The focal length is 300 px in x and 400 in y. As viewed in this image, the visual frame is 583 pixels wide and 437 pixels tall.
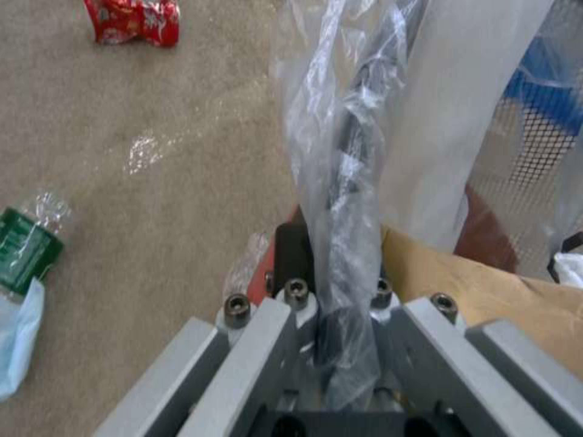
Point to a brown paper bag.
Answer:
(486, 284)

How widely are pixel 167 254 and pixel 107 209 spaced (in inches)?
3.63

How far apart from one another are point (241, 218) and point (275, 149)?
4.48 inches

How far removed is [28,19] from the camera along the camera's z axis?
0.460m

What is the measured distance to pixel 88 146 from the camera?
419 millimetres

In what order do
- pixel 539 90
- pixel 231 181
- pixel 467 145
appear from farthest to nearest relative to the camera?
pixel 231 181 → pixel 539 90 → pixel 467 145

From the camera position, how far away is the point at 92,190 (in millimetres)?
401

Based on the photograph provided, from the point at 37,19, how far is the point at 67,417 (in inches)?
17.61

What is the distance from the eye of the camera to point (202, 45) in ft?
1.731

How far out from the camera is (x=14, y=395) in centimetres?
31.6

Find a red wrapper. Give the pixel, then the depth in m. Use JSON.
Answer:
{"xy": [130, 20], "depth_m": 0.457}

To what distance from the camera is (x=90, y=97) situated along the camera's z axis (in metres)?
0.444

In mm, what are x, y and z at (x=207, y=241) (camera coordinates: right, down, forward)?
(-117, 25, 420)

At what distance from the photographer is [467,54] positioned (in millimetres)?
121

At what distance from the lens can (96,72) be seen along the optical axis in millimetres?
459

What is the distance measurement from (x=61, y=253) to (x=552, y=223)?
484mm

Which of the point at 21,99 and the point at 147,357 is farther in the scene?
the point at 21,99

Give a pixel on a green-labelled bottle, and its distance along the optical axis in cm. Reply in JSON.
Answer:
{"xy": [25, 243], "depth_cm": 30.9}

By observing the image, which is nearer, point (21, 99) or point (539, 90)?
point (539, 90)

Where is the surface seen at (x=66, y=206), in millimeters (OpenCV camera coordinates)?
(-262, -10, 345)
